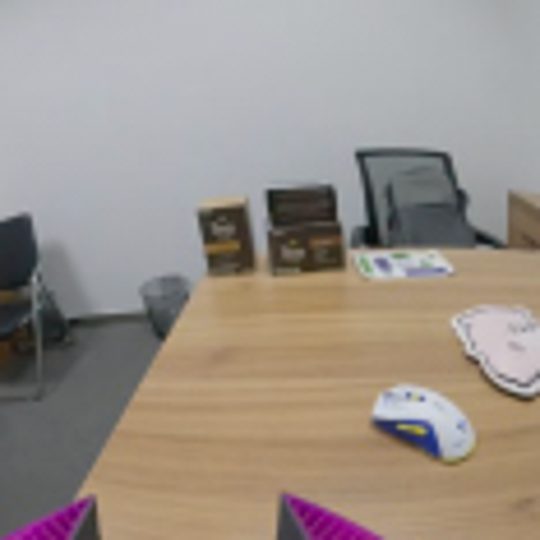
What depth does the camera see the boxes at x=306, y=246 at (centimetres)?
78.6
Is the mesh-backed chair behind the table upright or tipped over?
Upright
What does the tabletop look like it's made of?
Wood or wood laminate
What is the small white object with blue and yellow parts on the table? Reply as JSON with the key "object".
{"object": "computer mouse"}
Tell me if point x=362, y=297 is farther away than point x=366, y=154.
No.
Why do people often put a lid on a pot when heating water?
A lid keeps heat in, so the water boils faster.
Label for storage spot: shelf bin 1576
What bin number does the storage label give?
The label gives bin number 1576.
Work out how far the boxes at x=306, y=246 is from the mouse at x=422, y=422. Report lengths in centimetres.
46.6
